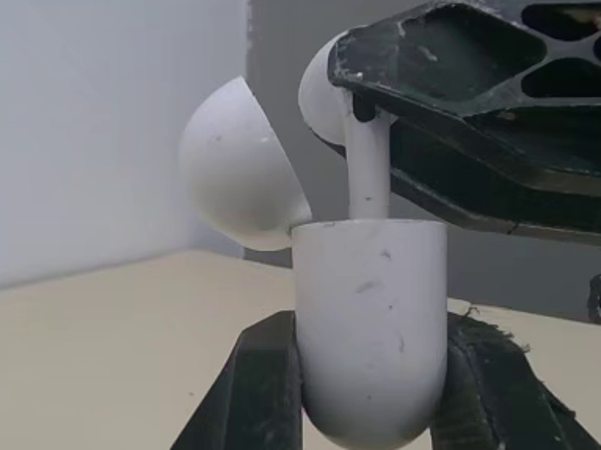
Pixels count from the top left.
Prompt: In terms of distance to the camera, which is greater: the spot at (374, 168) or the spot at (171, 253)?
Response: spot at (171, 253)

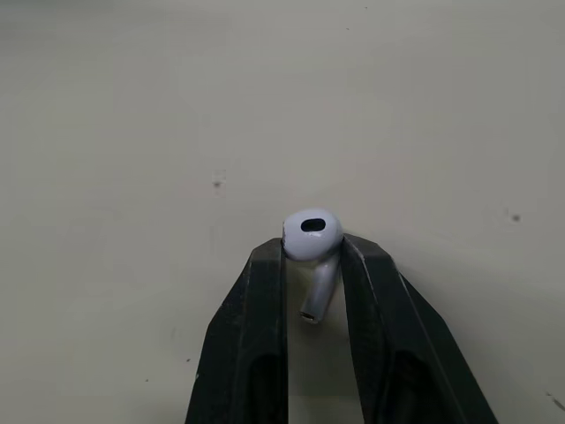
Prompt: In terms of distance to the camera, which is greater: the spot at (266, 292) or the spot at (318, 294)?
Response: spot at (318, 294)

